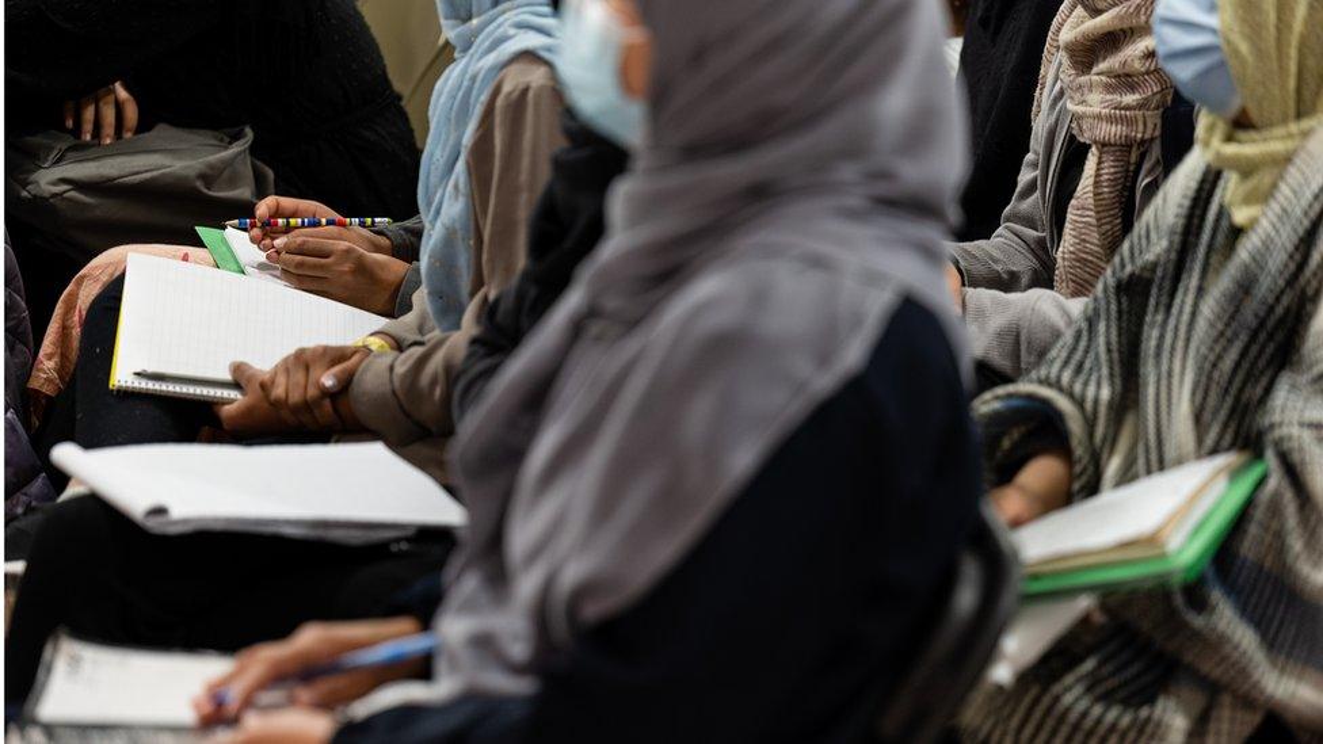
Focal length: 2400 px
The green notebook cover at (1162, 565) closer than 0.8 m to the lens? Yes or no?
no
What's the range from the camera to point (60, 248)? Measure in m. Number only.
2.76
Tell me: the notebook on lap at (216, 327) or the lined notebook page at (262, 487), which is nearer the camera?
lined notebook page
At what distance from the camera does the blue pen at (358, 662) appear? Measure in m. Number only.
1.45
